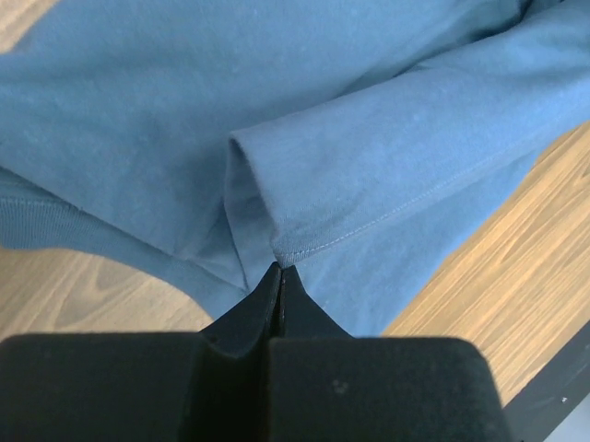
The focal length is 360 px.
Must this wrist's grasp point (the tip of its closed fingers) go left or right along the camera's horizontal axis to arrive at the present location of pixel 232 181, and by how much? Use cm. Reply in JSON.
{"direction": "left", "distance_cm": 2.5}

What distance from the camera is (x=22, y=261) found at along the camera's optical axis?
0.530ft

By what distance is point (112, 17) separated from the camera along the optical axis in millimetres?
142

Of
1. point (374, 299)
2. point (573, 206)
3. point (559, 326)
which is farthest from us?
point (559, 326)

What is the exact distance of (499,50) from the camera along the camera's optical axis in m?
0.186

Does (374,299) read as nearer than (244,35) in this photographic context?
No

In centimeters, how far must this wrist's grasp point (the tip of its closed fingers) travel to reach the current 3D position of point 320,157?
4.9

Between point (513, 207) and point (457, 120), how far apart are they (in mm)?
146

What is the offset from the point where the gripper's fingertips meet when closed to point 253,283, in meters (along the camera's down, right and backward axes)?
(0.014, -0.018, -0.045)

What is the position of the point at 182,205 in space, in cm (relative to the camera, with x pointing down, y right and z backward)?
(-1.0, -5.6, -17.6)

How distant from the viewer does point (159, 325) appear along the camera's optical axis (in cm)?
19.8

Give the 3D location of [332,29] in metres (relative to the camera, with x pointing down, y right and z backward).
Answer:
(-0.099, 0.017, -0.180)

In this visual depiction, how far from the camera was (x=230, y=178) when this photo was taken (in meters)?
0.172

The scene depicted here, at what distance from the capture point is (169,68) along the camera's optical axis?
0.157 m

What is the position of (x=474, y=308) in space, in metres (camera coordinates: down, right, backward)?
(0.070, 0.151, -0.306)

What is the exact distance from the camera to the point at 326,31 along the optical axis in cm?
17.9

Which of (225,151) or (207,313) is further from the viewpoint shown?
(207,313)

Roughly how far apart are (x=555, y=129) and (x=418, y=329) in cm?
16.9

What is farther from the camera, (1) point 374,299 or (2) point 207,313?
(1) point 374,299

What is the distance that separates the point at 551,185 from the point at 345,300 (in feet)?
0.668

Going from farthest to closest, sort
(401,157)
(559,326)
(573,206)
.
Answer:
1. (559,326)
2. (573,206)
3. (401,157)

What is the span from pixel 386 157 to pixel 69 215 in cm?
14.4

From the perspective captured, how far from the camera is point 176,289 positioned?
0.195 metres

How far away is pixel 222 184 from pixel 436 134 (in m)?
0.107

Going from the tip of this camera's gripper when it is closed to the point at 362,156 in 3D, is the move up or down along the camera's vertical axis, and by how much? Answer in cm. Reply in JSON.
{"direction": "up", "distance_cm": 4.7}

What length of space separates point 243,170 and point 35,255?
103mm

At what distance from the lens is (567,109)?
19.3 centimetres
